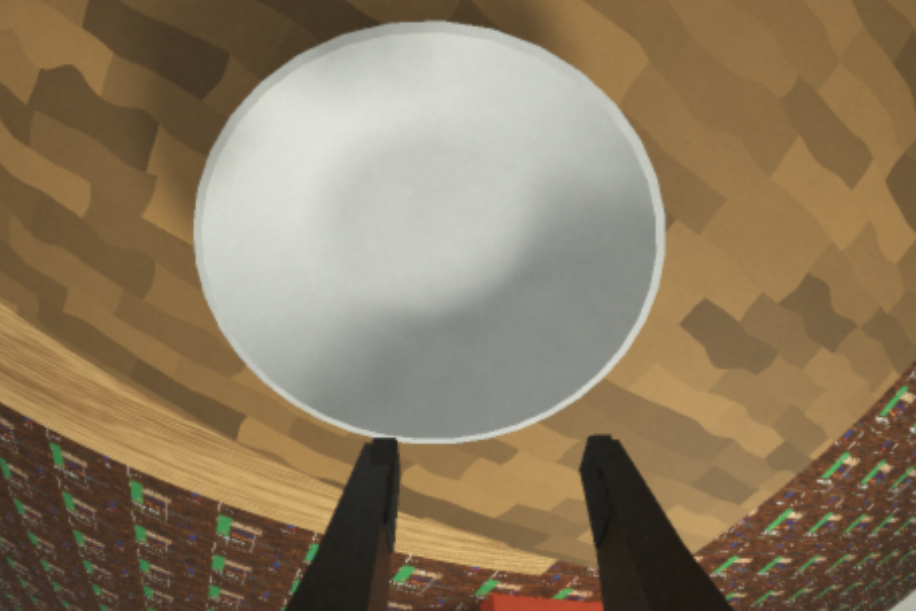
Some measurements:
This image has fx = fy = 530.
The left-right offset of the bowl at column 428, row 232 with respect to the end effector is 0.7 inches to the left.
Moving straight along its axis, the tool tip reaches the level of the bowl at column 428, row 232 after 3.2 inches.
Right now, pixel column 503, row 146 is 3.8 inches from the gripper tips.
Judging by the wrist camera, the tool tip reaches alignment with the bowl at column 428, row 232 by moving up.
